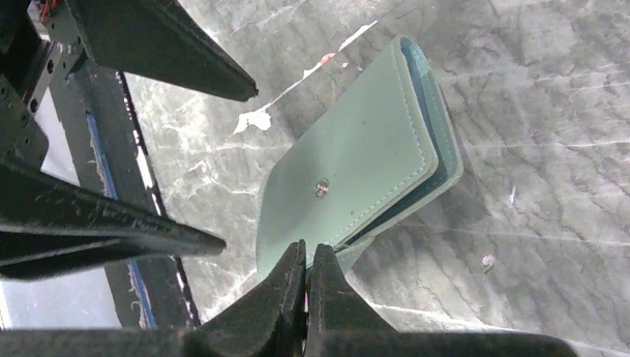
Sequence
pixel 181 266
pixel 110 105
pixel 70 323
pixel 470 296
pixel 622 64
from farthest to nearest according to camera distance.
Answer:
pixel 70 323, pixel 110 105, pixel 181 266, pixel 470 296, pixel 622 64

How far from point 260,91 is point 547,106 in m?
0.15

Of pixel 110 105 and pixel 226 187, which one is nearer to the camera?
pixel 226 187

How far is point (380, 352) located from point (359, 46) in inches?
7.72

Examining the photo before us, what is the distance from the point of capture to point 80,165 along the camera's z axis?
0.43 metres

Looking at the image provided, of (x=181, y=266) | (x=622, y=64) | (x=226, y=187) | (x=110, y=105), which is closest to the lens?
(x=622, y=64)

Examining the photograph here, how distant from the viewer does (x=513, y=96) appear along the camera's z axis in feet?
0.55

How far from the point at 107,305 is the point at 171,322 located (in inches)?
4.25

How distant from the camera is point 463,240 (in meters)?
0.19

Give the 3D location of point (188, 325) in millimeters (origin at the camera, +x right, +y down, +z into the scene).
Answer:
(-95, 111, 338)

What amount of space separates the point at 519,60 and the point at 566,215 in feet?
0.20

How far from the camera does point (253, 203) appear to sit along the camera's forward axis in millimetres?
274

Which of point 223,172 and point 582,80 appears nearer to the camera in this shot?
point 582,80

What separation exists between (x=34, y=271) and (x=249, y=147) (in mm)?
132

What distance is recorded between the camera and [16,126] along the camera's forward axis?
0.17 metres

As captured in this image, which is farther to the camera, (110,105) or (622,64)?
(110,105)

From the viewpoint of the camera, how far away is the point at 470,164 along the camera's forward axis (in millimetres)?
182

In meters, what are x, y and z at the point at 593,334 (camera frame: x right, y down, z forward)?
(0.101, 0.057, 0.156)

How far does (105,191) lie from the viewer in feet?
1.30

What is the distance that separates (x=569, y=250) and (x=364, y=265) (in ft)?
0.31

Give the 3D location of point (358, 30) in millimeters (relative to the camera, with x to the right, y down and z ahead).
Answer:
(20, -69, 212)

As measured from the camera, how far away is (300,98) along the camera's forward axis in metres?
0.24

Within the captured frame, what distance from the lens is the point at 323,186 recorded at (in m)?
0.18
